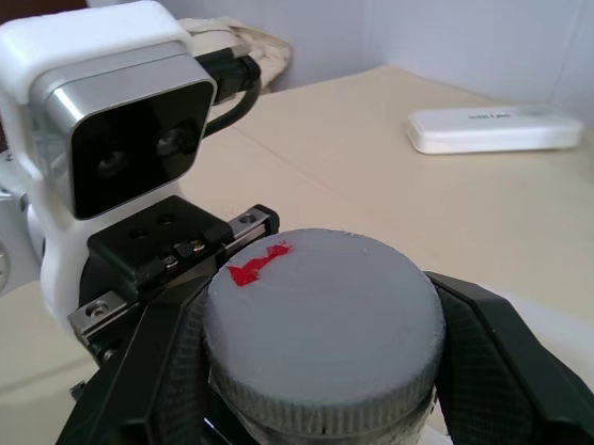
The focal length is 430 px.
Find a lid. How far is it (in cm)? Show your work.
Position in the image: (322, 320)
Opposite edges: (206, 332), (443, 332)
Apparent size = 443 − 206 = 237 px
True size ≈ 4.6 cm
Depth = focal length × true size ÷ apparent size = 430 × 4.6 ÷ 237 = 8.3 cm
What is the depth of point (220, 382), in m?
0.080
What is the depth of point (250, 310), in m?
0.086
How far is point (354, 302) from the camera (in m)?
0.085
